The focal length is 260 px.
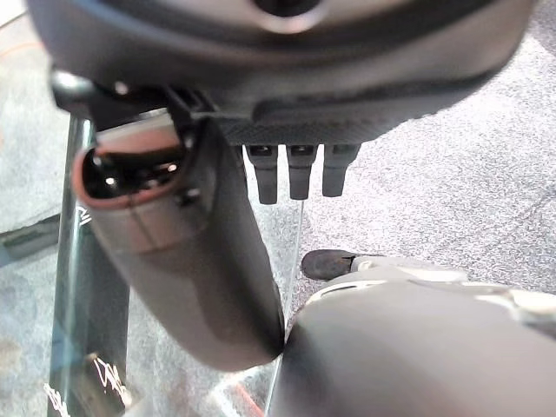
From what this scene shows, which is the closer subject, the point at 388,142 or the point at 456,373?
the point at 456,373

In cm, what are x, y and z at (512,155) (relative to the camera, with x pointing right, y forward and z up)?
(52.3, 57.3, 13.8)

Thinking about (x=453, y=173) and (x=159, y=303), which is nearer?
(x=159, y=303)

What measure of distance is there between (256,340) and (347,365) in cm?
4.7

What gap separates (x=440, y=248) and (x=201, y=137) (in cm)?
62.7

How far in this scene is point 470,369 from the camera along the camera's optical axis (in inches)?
4.99

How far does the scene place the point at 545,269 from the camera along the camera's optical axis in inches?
20.50

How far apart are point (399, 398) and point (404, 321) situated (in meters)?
0.041

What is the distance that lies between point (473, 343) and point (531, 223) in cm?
59.0

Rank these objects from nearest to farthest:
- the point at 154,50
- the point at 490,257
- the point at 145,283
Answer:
the point at 154,50 → the point at 145,283 → the point at 490,257

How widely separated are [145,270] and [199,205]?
2.1 centimetres

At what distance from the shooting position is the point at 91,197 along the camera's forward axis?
55mm

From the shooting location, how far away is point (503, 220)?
55.2 cm

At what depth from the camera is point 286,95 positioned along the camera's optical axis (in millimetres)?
52

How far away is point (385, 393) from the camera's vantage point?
92 mm

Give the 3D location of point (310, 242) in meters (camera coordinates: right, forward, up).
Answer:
(0.081, 0.605, -0.058)

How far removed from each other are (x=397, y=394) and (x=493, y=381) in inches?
1.94

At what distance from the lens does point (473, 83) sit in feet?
0.162

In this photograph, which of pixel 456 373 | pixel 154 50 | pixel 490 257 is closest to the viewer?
pixel 154 50

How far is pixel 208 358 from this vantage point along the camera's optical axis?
8.6 centimetres

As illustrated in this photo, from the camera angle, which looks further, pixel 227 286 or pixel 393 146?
pixel 393 146

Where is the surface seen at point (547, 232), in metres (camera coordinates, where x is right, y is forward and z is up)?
(0.562, 0.533, -0.030)

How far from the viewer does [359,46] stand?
0.143 ft
